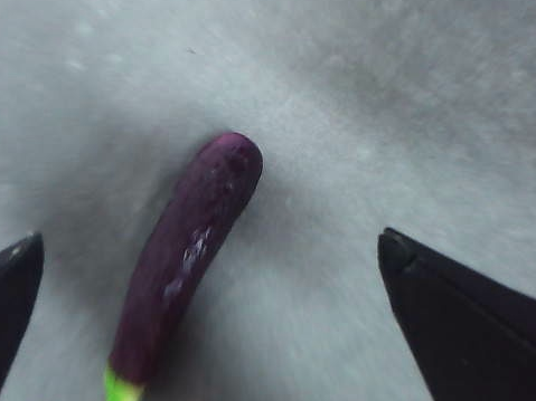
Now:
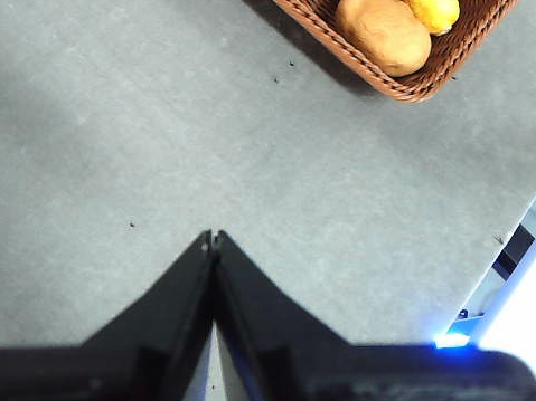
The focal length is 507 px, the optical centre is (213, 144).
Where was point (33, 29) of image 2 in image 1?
[278, 39]
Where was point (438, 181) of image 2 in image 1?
out of view
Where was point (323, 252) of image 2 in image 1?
out of view
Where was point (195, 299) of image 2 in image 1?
on the gripper
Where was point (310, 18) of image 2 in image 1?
out of view
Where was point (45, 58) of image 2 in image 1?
[298, 75]
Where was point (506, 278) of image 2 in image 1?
out of view
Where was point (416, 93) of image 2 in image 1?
out of view
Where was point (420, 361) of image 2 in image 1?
on the gripper
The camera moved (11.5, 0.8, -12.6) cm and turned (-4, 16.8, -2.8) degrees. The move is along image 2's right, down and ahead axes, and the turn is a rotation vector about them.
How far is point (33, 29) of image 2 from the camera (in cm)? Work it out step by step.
In image 1: (278, 39)
Lens distortion: small
Without the rotation = (278, 39) rotated by (4, -16.8, 2.8) degrees = (134, 0)
Shift in x = 134 - 33 = 101 px
Pixels from centre = 134 - 213 = -79 px
Depth = (focal length * move right - pixels from centre * move ahead) / shift = (507 * 11.5 - (-79) * (-12.6)) / 101 = (5830.5 - 995.4) / 101 = 4835.1 / 101 = 47.9 cm
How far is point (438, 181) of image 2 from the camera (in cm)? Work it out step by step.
In image 1: out of view, so can't triangulate
Estimated depth ~ 47.4 cm
